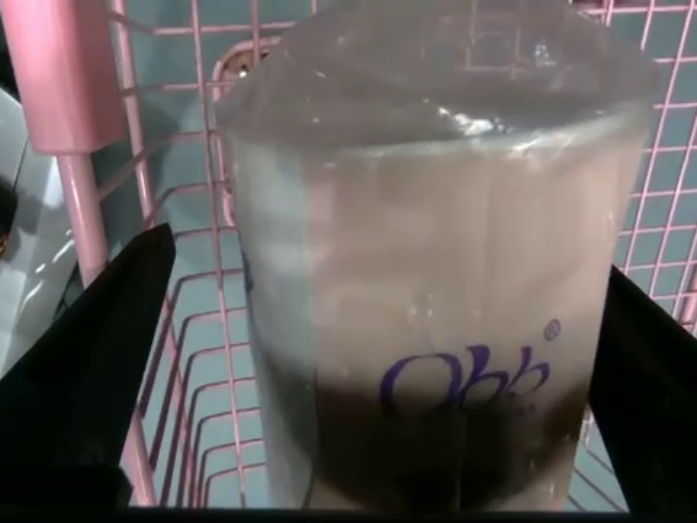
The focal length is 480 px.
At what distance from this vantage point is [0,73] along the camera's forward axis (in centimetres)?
49.6

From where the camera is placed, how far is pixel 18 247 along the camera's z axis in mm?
551

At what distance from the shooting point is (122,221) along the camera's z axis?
0.735 metres

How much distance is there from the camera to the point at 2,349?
1.941 ft

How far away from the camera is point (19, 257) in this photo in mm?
556

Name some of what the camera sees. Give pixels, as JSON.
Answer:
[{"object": "plastic-wrapped pink toilet paper pack", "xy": [433, 247]}]
